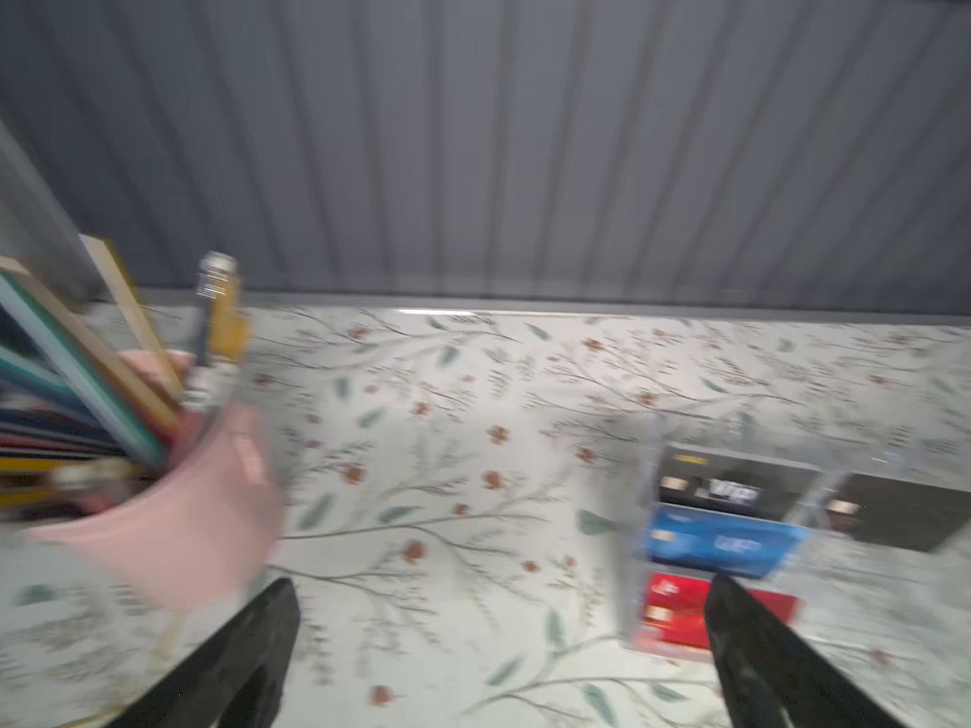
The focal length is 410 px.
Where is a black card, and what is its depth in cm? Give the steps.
Pixel: (898, 513)
Endpoints: (827, 501), (965, 524)
Size in the image = sqrt((965 - 827)**2 + (524 - 501)**2) = 140 px
Actual size ~ 7.9 cm
Distance = focal length * actual size / size in the image = 410 * 7.9 / 140 = 23.1 cm
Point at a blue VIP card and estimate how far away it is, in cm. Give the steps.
Pixel: (695, 539)
Endpoints: (648, 530), (788, 554)
Size in the image = sqrt((788 - 648)**2 + (554 - 530)**2) = 142 px
Actual size ~ 8.4 cm
Distance = focal length * actual size / size in the image = 410 * 8.4 / 142 = 24.3 cm
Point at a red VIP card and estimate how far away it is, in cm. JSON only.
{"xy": [675, 595], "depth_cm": 23.9}
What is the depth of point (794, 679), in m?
0.07
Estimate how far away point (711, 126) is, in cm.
36.7
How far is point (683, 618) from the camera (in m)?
0.24
